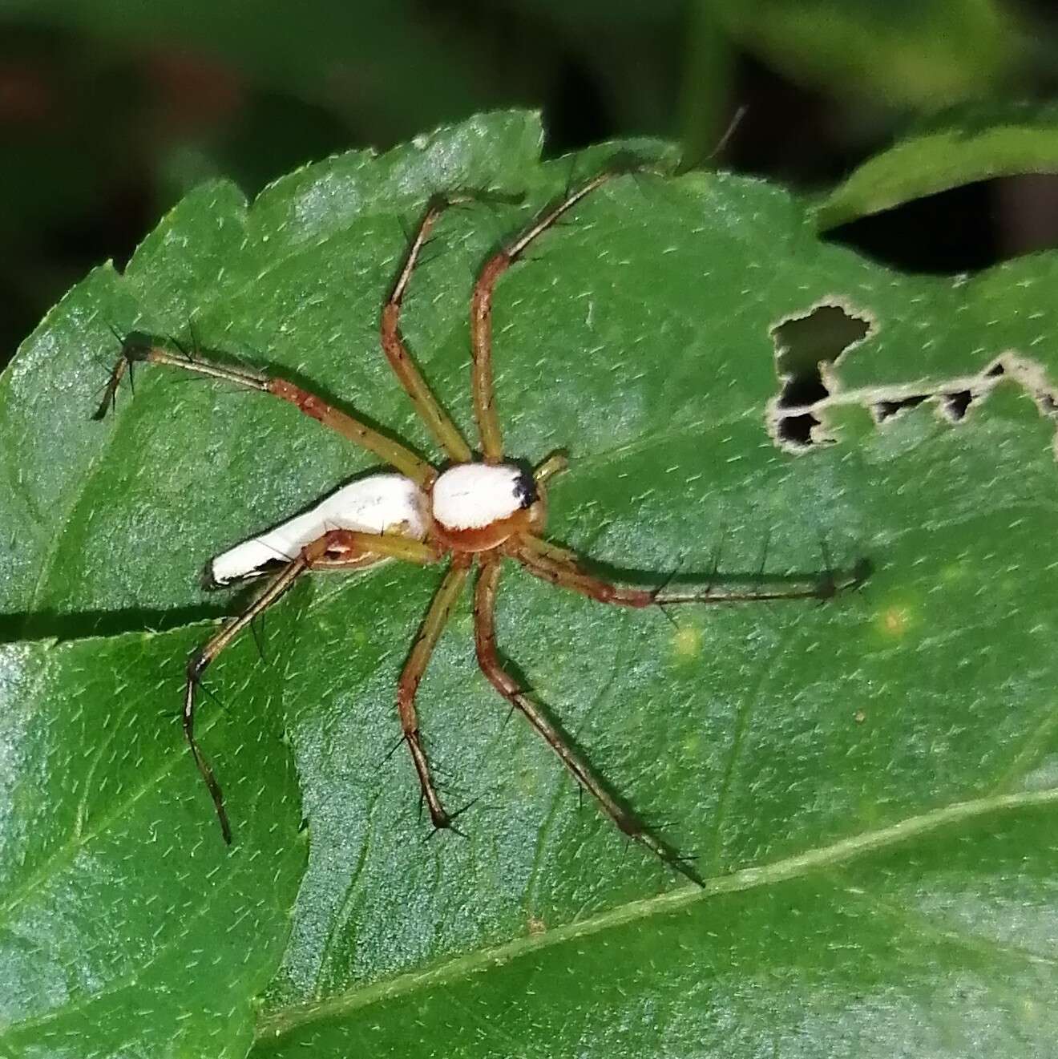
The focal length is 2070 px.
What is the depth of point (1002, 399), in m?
0.056
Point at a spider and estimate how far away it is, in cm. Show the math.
Position in the image: (438, 525)
Opposite edges: (131, 335), (698, 880)
Size in the image = √((698 - 131)² + (880 - 335)²) = 786 px
Real size ≈ 2.3 cm
Distance = focal length × real size / size in the image = 2070 × 2.3 / 786 = 6.1 cm
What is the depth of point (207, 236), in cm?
5.7
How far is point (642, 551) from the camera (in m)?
0.059
